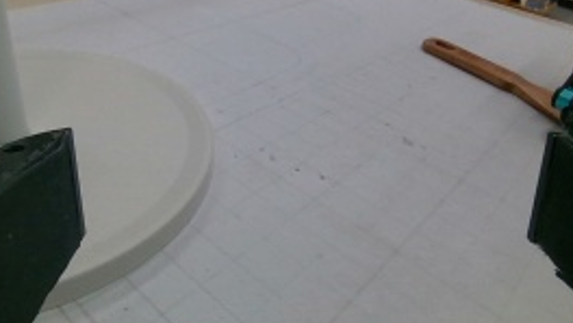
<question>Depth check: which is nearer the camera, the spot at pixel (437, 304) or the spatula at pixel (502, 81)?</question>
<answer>The spot at pixel (437, 304).</answer>
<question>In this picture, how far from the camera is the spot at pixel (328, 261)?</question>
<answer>Around 215 millimeters.</answer>
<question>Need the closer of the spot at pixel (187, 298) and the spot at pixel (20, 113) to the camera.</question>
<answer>The spot at pixel (187, 298).</answer>
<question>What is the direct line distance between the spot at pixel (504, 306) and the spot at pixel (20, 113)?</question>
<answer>Around 243 millimeters.</answer>
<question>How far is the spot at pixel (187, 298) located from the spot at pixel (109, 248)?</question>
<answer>Around 37 millimeters.</answer>
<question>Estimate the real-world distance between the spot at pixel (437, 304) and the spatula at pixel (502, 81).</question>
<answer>Around 258 millimeters.</answer>
